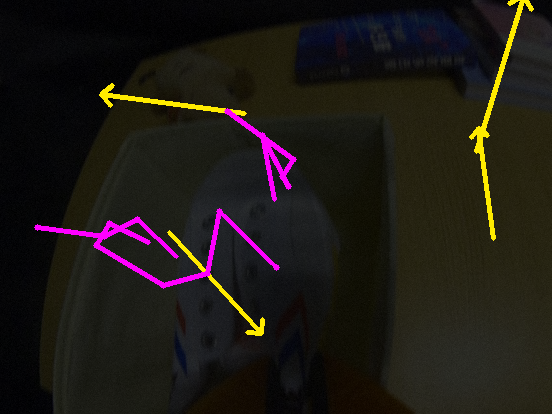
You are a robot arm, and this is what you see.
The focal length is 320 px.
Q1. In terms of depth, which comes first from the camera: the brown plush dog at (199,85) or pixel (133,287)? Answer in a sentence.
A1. Depth-wise, of the brown plush dog at (199,85) and pixel (133,287), the nearer is pixel (133,287).

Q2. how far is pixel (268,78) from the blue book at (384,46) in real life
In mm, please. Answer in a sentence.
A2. The direct distance between the blue book at (384,46) and pixel (268,78) works out to 206 mm.

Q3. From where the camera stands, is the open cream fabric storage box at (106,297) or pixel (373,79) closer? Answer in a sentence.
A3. Between the open cream fabric storage box at (106,297) and pixel (373,79), the one more in the foreground is the open cream fabric storage box at (106,297).

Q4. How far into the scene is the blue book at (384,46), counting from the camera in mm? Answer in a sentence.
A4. In this image, the depth of the blue book at (384,46) is roughly 399 mm.

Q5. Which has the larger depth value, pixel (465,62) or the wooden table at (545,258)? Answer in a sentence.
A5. Between pixel (465,62) and the wooden table at (545,258), the greater distance from the camera belongs to pixel (465,62).

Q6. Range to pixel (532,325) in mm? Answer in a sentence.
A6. The depth of pixel (532,325) is 220 mm.

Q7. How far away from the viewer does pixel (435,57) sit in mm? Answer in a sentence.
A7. The camera sees pixel (435,57) at a depth of 366 mm.

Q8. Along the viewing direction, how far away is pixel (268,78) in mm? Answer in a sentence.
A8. The distance between the lens and pixel (268,78) is 515 mm.

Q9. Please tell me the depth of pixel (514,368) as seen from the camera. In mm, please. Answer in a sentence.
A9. The photo places pixel (514,368) at a depth of 204 mm.

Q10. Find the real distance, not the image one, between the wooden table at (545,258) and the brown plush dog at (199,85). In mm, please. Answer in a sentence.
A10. The distance from the wooden table at (545,258) to the brown plush dog at (199,85) is 518 mm.

